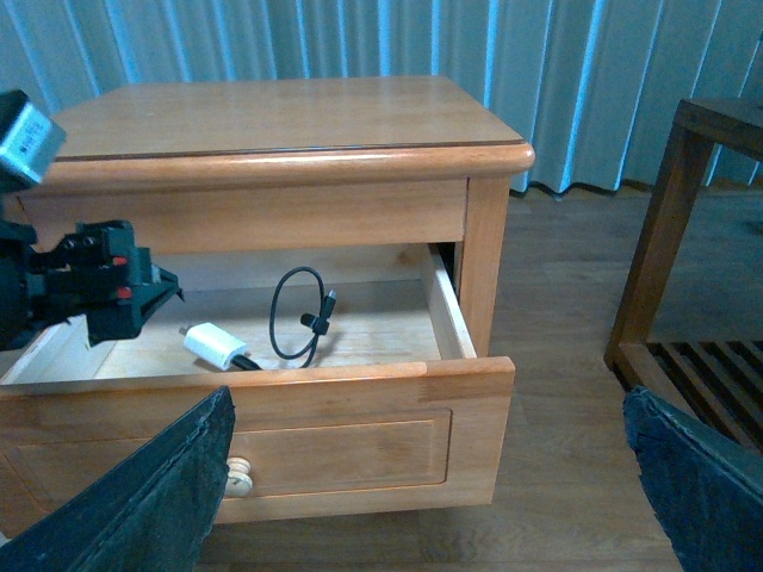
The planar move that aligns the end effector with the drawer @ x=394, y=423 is one millimetre to the left and one hundred sixty-three millimetres down.
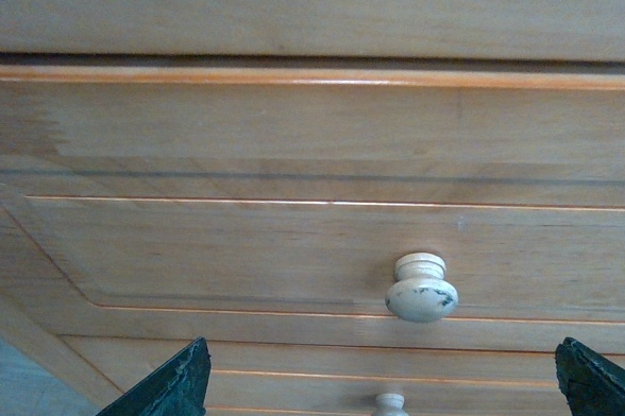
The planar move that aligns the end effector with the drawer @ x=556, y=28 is thirty-eight millimetres to the right and sixty-seven millimetres up.
